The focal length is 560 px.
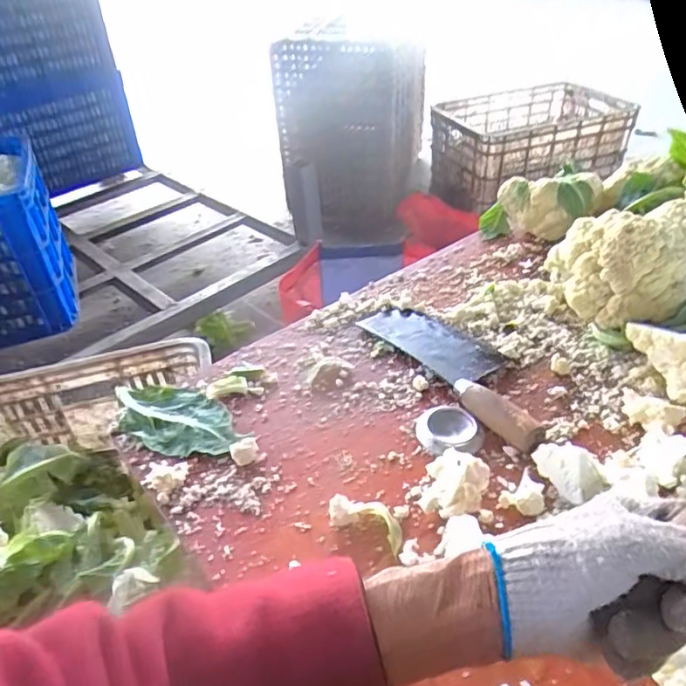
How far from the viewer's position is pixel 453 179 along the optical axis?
4.992 ft

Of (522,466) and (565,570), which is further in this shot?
(522,466)

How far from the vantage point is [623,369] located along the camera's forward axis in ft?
1.887

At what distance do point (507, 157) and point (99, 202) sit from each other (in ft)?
3.779

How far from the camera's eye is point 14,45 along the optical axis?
176.5 centimetres

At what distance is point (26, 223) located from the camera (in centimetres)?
96.4

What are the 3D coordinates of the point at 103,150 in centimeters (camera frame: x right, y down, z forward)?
(-72.2, -58.0, 169.6)

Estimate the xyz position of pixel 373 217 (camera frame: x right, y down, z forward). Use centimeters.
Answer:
(8.9, -35.9, 160.3)

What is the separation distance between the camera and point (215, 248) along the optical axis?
1543 millimetres

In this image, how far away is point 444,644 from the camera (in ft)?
0.951

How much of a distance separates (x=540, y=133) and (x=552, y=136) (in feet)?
0.123

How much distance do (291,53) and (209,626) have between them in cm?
138.1

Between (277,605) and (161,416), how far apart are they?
31.6cm

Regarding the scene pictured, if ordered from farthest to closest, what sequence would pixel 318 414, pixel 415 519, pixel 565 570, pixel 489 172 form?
pixel 489 172 → pixel 318 414 → pixel 415 519 → pixel 565 570

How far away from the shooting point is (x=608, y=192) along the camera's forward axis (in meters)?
0.772

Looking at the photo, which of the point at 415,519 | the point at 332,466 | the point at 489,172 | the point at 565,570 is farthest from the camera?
the point at 489,172

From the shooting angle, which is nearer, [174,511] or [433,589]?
[433,589]

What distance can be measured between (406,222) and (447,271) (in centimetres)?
55.5

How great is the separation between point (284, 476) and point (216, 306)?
0.723 metres

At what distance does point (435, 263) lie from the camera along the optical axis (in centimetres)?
77.2

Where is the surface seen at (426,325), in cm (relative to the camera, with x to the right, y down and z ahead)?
(9.7, -2.0, 65.1)

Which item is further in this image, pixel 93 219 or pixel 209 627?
pixel 93 219

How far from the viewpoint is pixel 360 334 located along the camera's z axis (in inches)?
25.88
